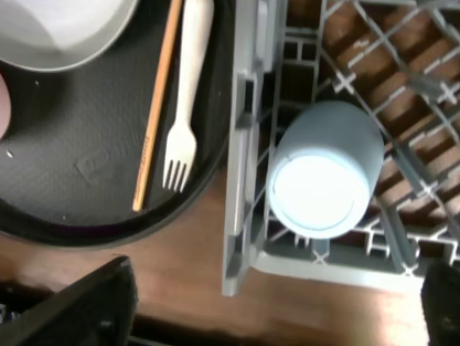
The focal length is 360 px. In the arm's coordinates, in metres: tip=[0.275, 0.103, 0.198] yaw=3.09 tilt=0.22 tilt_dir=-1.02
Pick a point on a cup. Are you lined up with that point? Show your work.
Cup: pixel (329, 154)
Where the gripper would land: (297, 167)
Offset right in the picture ≈ 0.016 m
Offset up in the picture ≈ 0.008 m
Picture right, in the arm's axes = (cos(yaw), sin(yaw)) = (cos(3.09), sin(3.09)) = (-0.999, 0.052)
Picture up, in the arm's axes = (-sin(yaw), cos(yaw)) = (-0.052, -0.999)
Move = offset right * picture right + offset up * picture up = 0.016 * (-0.999, 0.052) + 0.008 * (-0.052, -0.999) = (-0.016, -0.007) m
Goal = tip + move = (0.275, 0.103) + (-0.016, -0.007) = (0.259, 0.096) m
Distance to move = sqrt((-0.016)^2 + (-0.007)^2) = 0.017 m
Lined up (within 0.02 m)? 0.017 < 0.02, so yes
